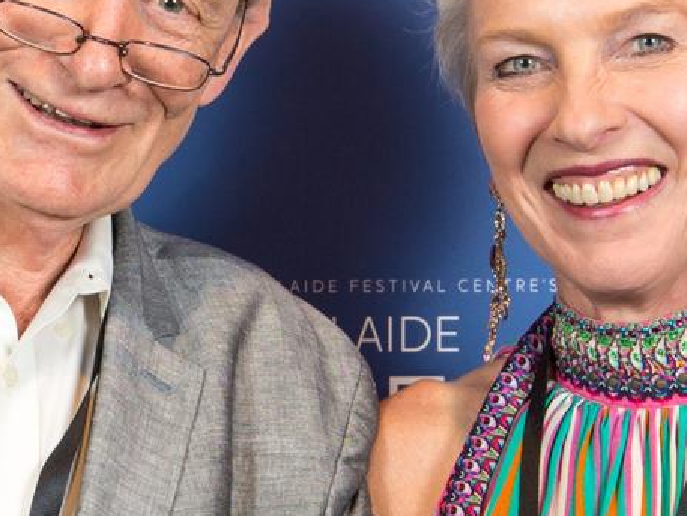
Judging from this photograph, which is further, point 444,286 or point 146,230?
point 444,286

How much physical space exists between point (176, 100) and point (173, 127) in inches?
1.9

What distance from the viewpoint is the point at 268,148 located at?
323cm

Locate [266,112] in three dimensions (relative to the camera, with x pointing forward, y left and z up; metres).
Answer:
(3.23, 0.13, 0.25)

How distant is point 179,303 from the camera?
2568mm

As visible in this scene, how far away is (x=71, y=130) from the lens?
2399 millimetres

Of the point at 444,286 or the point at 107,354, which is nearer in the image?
the point at 107,354

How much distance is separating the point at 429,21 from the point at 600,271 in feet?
2.95

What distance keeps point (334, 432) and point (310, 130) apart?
0.84 m

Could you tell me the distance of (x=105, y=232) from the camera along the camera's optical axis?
257cm

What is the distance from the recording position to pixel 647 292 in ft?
8.26

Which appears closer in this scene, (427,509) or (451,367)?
(427,509)

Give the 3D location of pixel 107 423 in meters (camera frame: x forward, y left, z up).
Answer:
(2.38, 0.30, -0.21)

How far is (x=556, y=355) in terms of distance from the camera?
265cm

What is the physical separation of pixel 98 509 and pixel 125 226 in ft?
1.46

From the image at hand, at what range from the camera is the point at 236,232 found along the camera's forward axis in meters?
3.25

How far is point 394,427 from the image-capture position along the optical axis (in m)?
2.73

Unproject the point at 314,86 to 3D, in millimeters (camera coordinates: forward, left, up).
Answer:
(3224, 49, 296)

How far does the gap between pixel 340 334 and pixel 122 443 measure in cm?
42

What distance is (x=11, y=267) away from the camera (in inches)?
98.5

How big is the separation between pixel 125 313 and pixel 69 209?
167 millimetres
